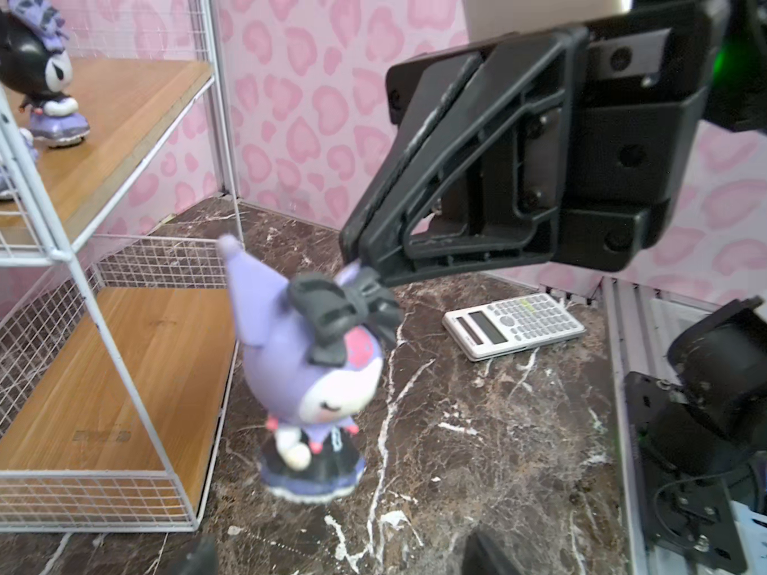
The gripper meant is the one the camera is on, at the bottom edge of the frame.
The purple-and-black pointed-ear figurine at (314, 323) — how much sideways and how much up or down to line up? Answer in a sentence.
To line the gripper up with the purple-and-black pointed-ear figurine at (314, 323), it should move 0 inches left and 2 inches up.
